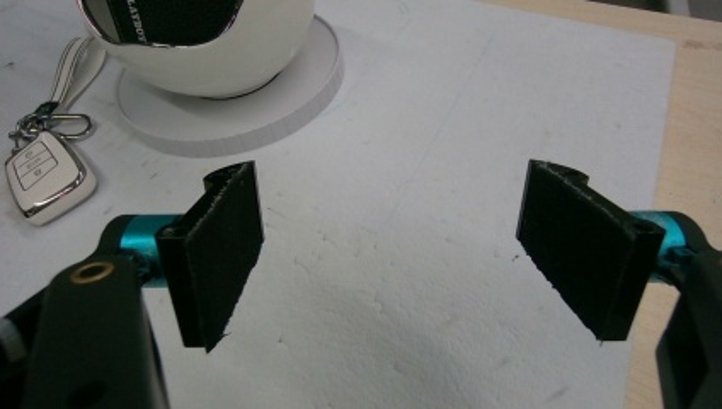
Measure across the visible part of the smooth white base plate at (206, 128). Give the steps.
True span ≈ 14.6 cm
Edges: (133, 125), (342, 67)
Span in the image = √((342 − 133)² + (125 − 67)²) = 217 px
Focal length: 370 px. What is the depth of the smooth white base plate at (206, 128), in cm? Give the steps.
Depth = focal length × true span ÷ span in the image = 370 × 14.6 ÷ 217 = 24.9 cm
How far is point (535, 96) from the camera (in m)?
0.25
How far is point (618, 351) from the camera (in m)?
0.15
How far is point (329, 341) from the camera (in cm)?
16.5
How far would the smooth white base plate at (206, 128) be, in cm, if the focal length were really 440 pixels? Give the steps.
Depth = focal length × true span ÷ span in the image = 440 × 14.6 ÷ 217 = 29.6 cm
